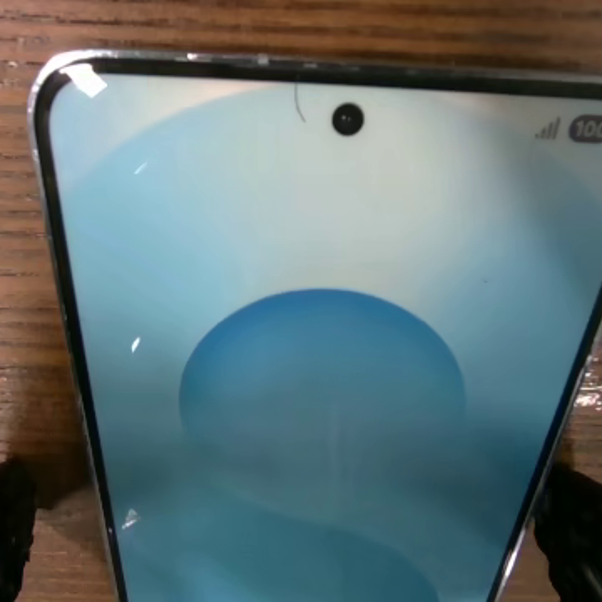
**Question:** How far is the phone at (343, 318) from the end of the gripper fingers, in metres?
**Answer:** 0.041 m.

